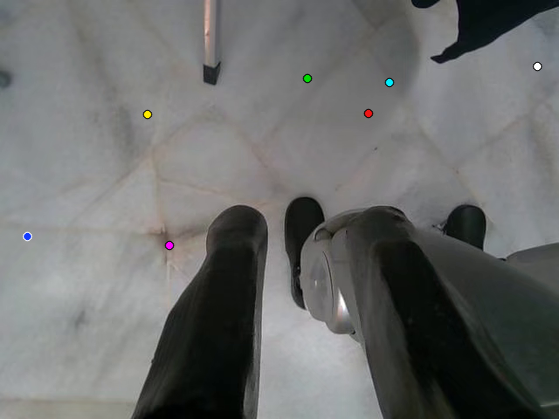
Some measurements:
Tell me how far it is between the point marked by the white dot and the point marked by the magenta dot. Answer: It comes to 0.702 m.
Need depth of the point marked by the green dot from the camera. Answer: Roughly 0.589 m.
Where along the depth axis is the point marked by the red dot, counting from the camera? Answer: Approximately 0.599 m.
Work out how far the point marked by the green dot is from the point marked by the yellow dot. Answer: They're about 0.272 m apart.
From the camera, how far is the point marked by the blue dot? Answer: I'd say 0.593 m.
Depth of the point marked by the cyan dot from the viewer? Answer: Roughly 0.597 m.
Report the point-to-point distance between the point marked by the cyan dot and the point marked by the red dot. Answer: Roughly 0.063 m.
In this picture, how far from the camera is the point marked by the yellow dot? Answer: About 0.582 m.
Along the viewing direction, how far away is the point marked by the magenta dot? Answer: Maybe 0.604 m.
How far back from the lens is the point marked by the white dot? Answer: The depth is 0.608 m.
